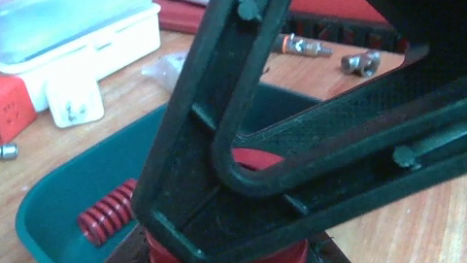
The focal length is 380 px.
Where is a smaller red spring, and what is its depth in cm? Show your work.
Position in the image: (109, 214)
Edge pixels: (102, 198), (123, 226)
Span in the image = sqrt((123 - 102)^2 + (226 - 198)^2) = 35 px
True span ≈ 2.8 cm
Distance = focal length * true span / span in the image = 380 * 2.8 / 35 = 30.4 cm
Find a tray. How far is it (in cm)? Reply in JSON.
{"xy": [47, 227], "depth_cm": 26.7}
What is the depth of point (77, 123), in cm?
45.6
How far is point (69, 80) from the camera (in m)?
0.436
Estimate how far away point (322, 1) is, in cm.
69.2
